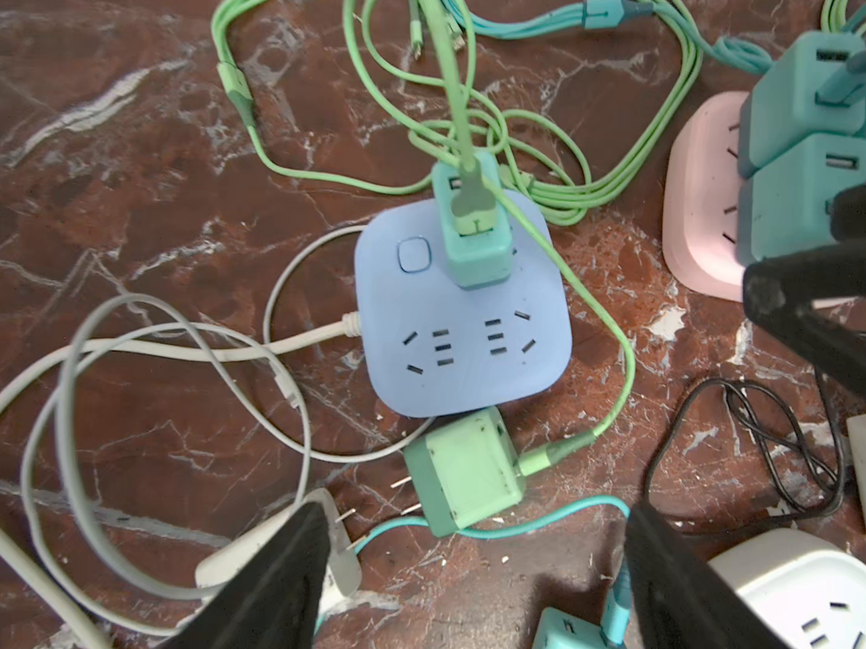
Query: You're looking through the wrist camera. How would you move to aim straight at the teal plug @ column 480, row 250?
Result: You point straight at the teal plug @ column 480, row 250 after moving 0.004 m right and 0.034 m up.
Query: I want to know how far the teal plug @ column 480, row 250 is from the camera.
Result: The distance between the lens and the teal plug @ column 480, row 250 is 0.151 m.
